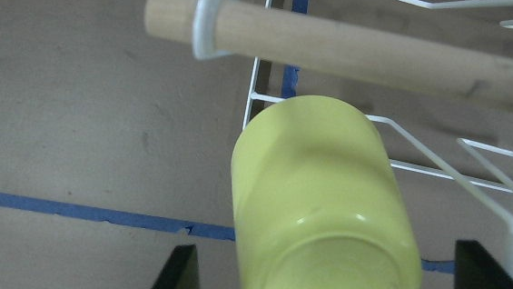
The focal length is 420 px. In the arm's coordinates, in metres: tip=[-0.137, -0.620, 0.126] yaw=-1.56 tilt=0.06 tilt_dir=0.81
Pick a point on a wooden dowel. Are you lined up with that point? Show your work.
Wooden dowel: pixel (363, 50)
Going straight down, the gripper lands at: (324, 255)
Error right in the picture ≈ 0.010 m
Error up in the picture ≈ 0.075 m
Picture right, in the arm's axes = (cos(yaw), sin(yaw)) = (cos(-1.56), sin(-1.56)) = (0.011, -1.000)
Picture up, in the arm's axes = (-sin(yaw), cos(yaw)) = (1.000, 0.011)
Move = error right × picture right + error up × picture up = 0.010 × (0.011, -1.000) + 0.075 × (1.000, 0.011) = (0.075, -0.009) m
New position = tip + move = (-0.137, -0.620) + (0.075, -0.009) = (-0.062, -0.629) m
Length of the move = √(0.075² + (-0.009)²) = 0.076 m
Lined up (within 0.02 m)? 0.076 ≥ 0.02, so no
